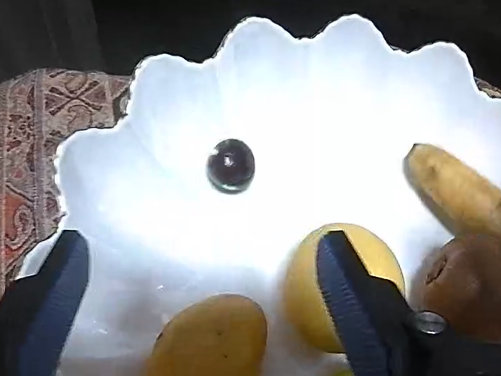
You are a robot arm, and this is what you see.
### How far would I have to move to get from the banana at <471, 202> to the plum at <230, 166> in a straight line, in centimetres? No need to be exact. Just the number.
13

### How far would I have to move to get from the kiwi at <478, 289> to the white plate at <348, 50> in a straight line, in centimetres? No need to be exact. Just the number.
15

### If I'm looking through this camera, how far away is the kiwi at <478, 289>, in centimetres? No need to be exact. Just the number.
16

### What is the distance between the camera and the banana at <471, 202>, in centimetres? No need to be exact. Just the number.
20

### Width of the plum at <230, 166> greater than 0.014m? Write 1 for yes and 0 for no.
1

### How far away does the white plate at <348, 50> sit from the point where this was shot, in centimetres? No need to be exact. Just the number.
24

